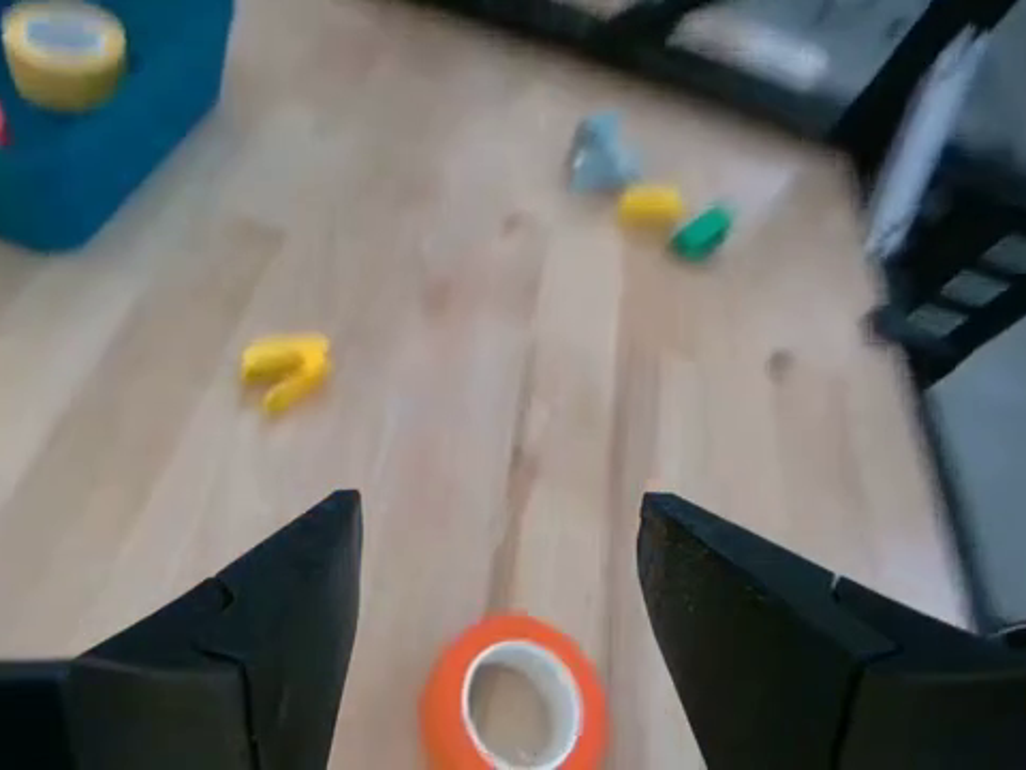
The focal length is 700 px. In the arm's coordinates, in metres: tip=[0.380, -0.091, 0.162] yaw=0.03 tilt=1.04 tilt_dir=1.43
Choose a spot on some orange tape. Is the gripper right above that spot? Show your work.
Orange tape: pixel (516, 696)
Going straight down, the gripper lands at: (331, 739)
Error right in the picture ≈ 0.068 m
Error up in the picture ≈ 0.018 m
Picture right, in the arm's axes = (cos(yaw), sin(yaw)) = (cos(0.03), sin(0.03)) = (1.000, 0.030)
Picture up, in the arm's axes = (-sin(yaw), cos(yaw)) = (-0.030, 1.000)
Move = error right · picture right + error up · picture up = 0.068 · (1.000, 0.030) + 0.018 · (-0.030, 1.000) = (0.067, 0.020) m
Goal = tip + move = (0.380, -0.091) + (0.067, 0.020) = (0.447, -0.071) m
Distance to move = √(0.067² + 0.020²) = 0.070 m
Lined up (within 0.02 m)? 0.070 ≥ 0.02, so no
